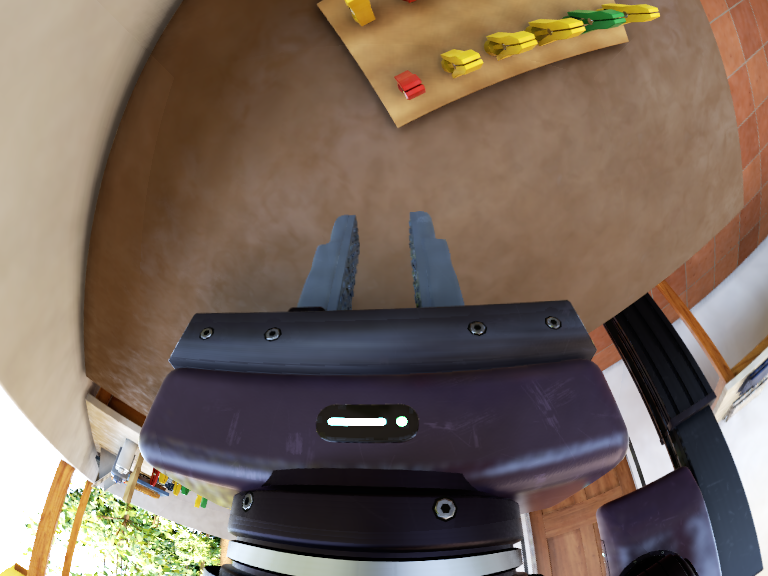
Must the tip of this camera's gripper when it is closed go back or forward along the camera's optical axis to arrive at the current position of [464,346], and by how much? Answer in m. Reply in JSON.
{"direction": "back", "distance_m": 0.093}

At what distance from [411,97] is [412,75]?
0.015m

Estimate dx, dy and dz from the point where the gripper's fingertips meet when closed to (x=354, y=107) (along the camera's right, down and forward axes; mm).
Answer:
(-25, -124, 73)

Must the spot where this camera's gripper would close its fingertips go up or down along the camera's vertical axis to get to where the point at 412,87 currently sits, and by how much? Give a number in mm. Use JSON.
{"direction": "up", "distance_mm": 88}

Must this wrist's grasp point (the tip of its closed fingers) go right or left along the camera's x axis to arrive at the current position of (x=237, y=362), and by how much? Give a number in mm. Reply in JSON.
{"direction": "left", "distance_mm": 35}

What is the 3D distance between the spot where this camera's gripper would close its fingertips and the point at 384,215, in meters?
0.146

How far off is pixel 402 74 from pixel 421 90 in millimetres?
50

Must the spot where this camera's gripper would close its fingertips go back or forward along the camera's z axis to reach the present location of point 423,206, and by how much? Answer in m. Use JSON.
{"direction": "forward", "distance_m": 0.133}

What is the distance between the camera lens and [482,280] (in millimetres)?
350

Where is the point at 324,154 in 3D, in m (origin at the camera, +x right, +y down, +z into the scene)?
(-0.054, -0.121, 0.261)

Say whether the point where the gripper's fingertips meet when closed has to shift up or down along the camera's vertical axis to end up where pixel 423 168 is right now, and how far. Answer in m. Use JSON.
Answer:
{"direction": "up", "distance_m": 0.079}

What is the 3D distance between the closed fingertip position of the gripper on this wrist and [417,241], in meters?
0.036

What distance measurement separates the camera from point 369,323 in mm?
75

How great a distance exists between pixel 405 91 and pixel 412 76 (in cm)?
1.1

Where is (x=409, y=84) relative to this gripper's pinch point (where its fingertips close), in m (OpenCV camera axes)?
(0.015, -0.089, -0.005)

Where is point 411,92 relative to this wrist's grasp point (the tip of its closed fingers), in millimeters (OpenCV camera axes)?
(16, -85, -2)

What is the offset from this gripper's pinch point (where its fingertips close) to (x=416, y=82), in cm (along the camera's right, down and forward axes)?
(1.9, -9.0, -0.6)

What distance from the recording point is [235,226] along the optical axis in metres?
0.307

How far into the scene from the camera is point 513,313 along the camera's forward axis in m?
0.075

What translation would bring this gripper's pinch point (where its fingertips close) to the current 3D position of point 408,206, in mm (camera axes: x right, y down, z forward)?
(24, -49, 133)
